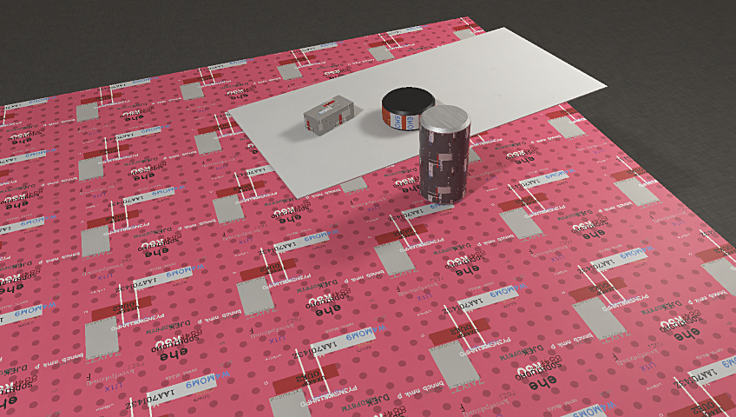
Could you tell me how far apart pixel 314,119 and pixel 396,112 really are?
12.7 centimetres
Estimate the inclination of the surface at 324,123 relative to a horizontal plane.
89 degrees
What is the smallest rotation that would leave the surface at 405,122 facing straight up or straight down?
90 degrees
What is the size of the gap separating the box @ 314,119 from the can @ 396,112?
4.5 centimetres
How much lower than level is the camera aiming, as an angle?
39 degrees
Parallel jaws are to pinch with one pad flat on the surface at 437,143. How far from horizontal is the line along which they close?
0 degrees
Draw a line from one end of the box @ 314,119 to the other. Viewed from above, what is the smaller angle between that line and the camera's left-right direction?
45 degrees
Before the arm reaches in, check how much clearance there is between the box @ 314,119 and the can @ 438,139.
19.8 centimetres
